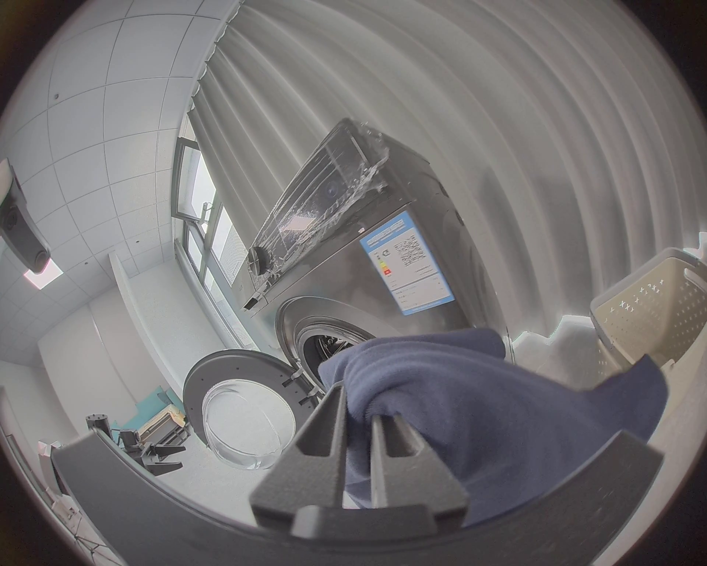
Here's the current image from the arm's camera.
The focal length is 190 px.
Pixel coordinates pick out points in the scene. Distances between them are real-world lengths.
[request] The point at (296, 414) and the point at (278, 317): distance?
[reply] 317 millimetres
[request] I'd like to know which is nearer the camera: the point at (421, 311) or the point at (303, 298).
[reply] the point at (421, 311)
[request] More than 190 millimetres between the camera and the point at (278, 317)?
[reply] yes
[request] So how far away from us is the point at (263, 427) in this picture?
[reply] 444 millimetres
[request] The point at (296, 414) or the point at (186, 202): which one is nearer the camera?
[reply] the point at (296, 414)
[request] Looking at this photo, what's the depth of the point at (228, 232)?
[reply] 2012 millimetres
